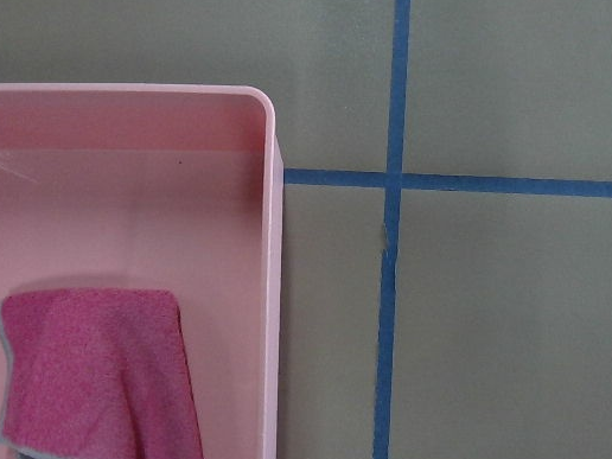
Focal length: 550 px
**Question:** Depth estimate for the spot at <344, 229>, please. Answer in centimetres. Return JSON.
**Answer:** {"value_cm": 36.0}

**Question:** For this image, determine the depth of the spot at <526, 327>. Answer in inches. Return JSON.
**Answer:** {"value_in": 13.7}

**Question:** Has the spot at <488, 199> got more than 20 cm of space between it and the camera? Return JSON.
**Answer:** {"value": true}

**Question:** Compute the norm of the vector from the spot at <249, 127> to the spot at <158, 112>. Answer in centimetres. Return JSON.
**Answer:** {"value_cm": 5.1}

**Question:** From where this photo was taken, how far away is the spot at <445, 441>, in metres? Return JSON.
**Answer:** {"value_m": 0.347}

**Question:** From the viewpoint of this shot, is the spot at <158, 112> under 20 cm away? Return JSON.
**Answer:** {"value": false}

